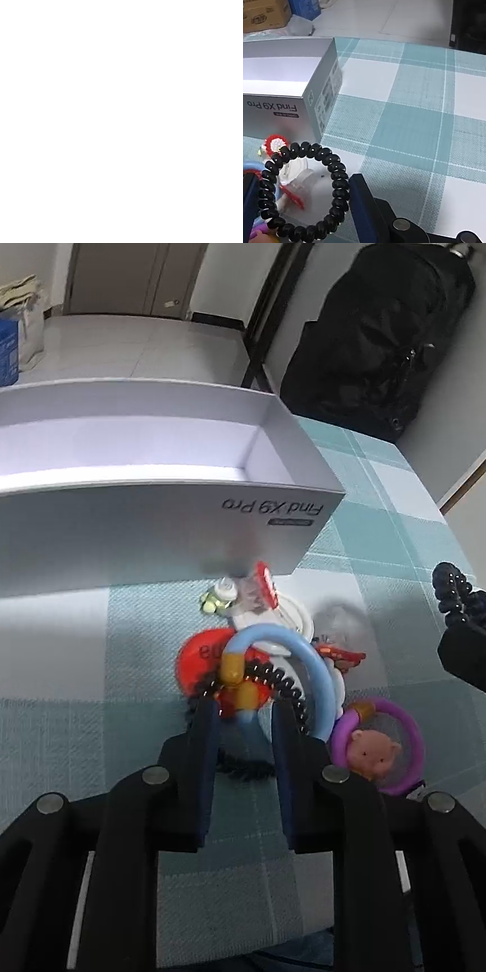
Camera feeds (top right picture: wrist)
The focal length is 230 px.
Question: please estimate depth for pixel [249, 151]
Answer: 21.3 centimeters

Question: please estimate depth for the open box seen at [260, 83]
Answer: 28.5 centimeters

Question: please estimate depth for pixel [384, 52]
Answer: 31.8 centimeters

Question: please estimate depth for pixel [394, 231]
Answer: 7.5 centimeters

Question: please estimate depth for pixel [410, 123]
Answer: 22.7 centimeters

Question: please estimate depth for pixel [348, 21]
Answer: 132.9 centimeters

